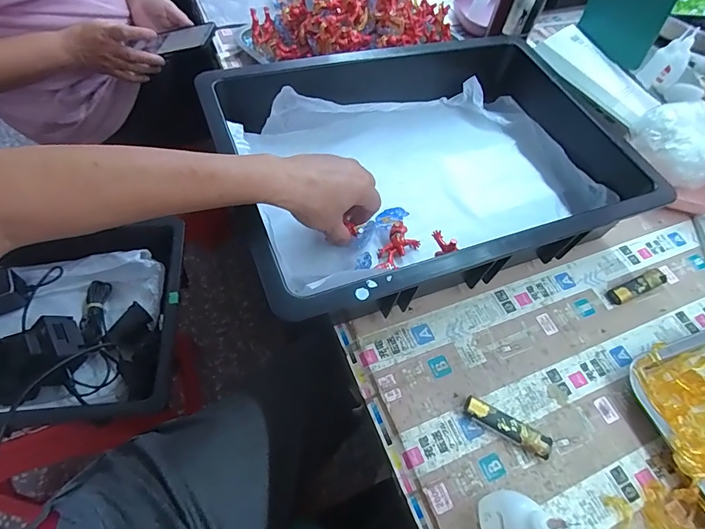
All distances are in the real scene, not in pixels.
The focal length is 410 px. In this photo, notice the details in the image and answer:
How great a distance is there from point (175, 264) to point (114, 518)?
33.9 centimetres

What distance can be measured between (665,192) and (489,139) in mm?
221

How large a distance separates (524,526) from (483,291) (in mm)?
228

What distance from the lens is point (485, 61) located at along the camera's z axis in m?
0.584

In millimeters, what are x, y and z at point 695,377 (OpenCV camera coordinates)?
(335, 110, 399)

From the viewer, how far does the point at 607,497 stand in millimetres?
355

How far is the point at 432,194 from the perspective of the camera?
51.7 centimetres

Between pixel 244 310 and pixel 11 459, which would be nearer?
pixel 11 459

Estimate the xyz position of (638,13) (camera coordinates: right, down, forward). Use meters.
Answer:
(0.428, -0.376, 0.613)

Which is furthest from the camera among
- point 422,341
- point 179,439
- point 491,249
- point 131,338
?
point 131,338

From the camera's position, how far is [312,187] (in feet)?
1.165

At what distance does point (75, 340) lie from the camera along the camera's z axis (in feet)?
1.932

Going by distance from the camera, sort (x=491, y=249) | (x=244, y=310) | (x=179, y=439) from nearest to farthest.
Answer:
(x=491, y=249)
(x=179, y=439)
(x=244, y=310)

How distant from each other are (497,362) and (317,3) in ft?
1.837

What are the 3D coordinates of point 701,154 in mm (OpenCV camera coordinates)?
(430, -135, 505)

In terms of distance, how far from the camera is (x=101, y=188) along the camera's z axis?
290 mm

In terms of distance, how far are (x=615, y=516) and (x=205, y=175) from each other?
441mm

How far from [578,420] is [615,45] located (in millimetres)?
599

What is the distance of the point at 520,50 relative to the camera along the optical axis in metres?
0.559

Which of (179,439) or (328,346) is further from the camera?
(328,346)

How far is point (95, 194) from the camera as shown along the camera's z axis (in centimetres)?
29.2

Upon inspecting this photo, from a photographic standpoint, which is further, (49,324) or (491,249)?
(49,324)

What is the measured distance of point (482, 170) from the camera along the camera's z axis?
54.5cm
